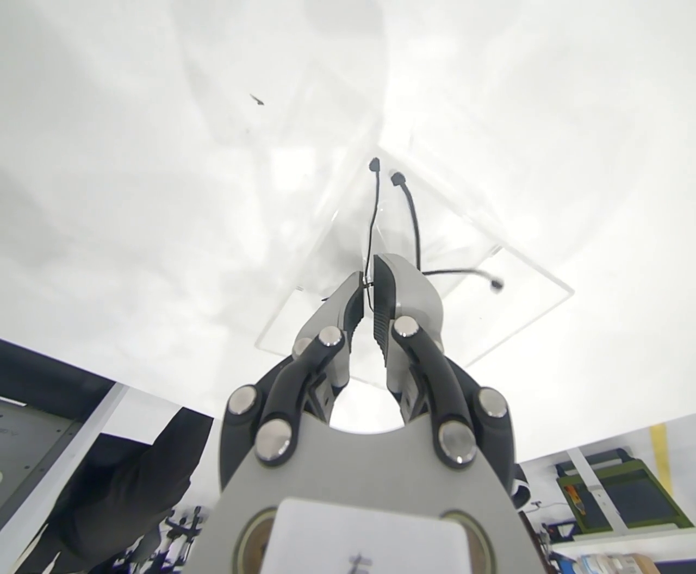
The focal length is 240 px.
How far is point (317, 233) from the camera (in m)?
0.124
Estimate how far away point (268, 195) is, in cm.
11.2
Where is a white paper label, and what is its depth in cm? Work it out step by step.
Position in the image: (312, 537)
Endpoints: (271, 536), (466, 536)
Span in pixels = 466 − 271 = 195 px
Physical span ≈ 3.6 cm
Distance = focal length × physical span / span in pixels = 240 × 3.6 / 195 = 4.4 cm
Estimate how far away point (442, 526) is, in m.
0.046
